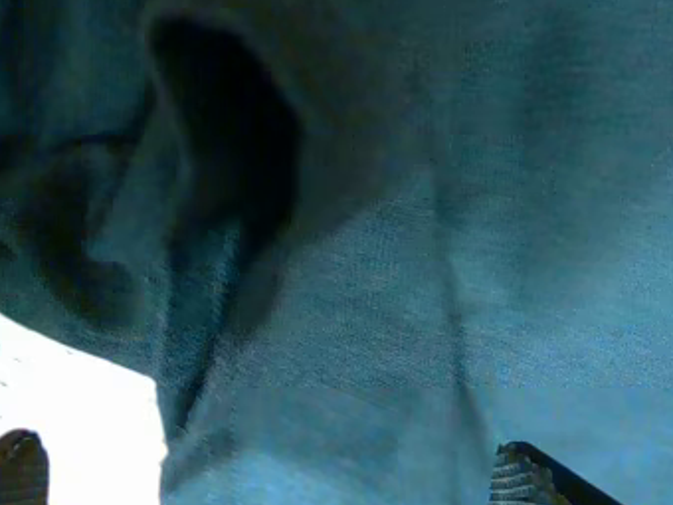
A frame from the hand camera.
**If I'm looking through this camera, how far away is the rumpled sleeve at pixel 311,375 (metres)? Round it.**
0.13

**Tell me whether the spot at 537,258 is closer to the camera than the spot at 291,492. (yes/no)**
yes

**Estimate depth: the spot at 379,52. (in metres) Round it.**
0.10

